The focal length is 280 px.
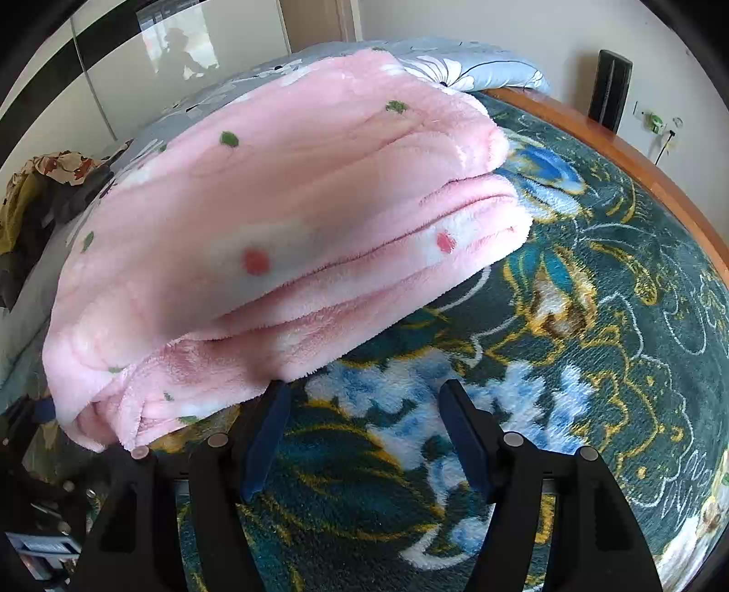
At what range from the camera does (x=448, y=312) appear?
0.443ft

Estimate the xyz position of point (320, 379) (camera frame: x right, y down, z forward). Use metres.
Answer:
(-0.021, 0.039, 0.127)

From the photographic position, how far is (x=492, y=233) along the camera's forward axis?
0.127m

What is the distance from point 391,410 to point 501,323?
6.8cm

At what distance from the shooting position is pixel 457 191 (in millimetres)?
112

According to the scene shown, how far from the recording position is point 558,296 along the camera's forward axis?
125 millimetres

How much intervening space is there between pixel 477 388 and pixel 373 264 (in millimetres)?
70

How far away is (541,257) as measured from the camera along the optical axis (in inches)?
5.55

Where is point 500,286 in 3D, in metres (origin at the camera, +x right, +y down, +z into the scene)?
(0.072, -0.006, 0.137)

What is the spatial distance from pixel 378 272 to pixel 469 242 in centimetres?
4.8

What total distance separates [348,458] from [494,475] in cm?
6.6

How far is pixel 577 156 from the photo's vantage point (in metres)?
0.207

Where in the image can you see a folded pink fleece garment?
(282,227)

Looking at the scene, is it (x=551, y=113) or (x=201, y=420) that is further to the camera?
(x=551, y=113)

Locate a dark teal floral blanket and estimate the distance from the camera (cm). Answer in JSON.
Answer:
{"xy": [593, 319], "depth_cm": 11.4}

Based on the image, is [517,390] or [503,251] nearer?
[517,390]

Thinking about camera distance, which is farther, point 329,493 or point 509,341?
point 509,341

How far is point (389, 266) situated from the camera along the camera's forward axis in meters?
0.111

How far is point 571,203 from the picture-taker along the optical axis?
0.163m
